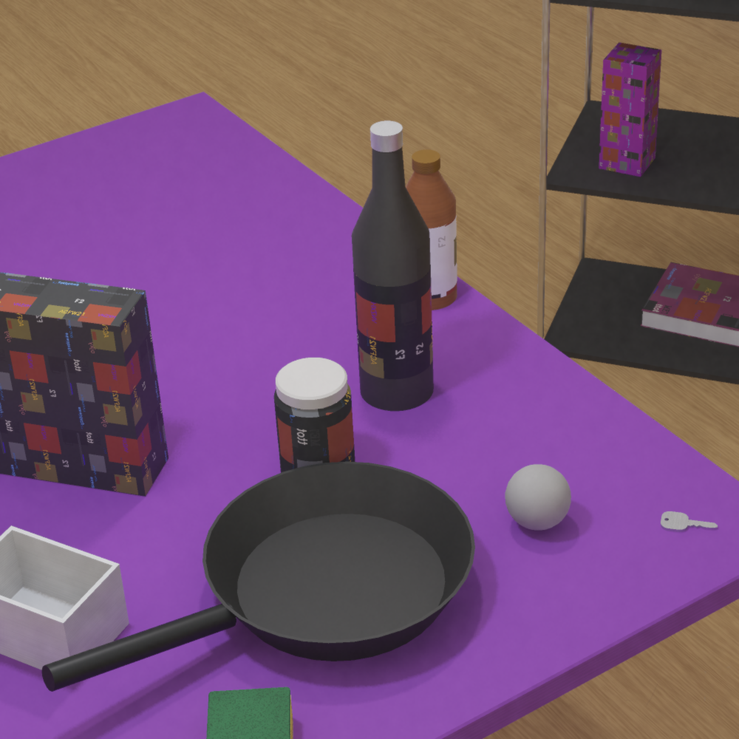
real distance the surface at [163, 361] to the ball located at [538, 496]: 48 cm.
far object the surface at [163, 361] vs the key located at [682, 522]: The surface at [163, 361].
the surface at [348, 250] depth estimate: 203 cm.
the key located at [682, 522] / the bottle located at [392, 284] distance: 35 cm.
